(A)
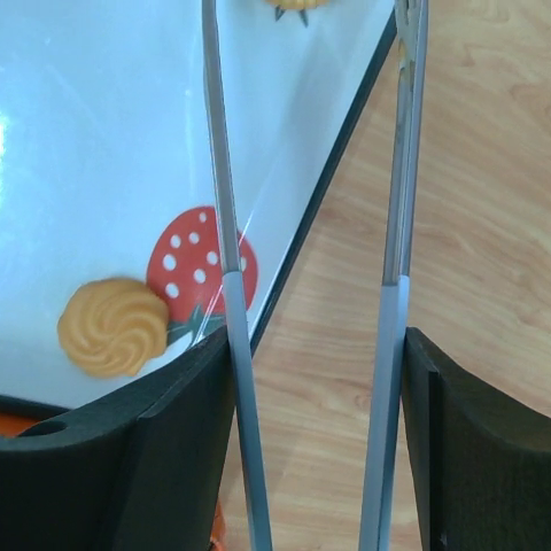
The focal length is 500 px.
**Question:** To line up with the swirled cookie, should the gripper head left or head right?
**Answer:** left

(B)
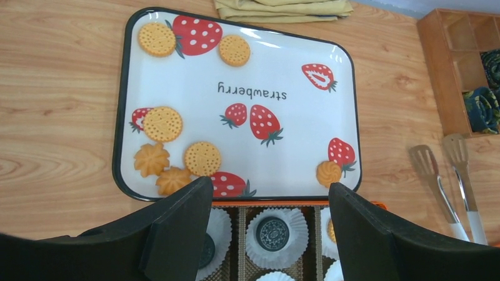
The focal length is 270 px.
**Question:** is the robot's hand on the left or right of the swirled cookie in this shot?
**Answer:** left

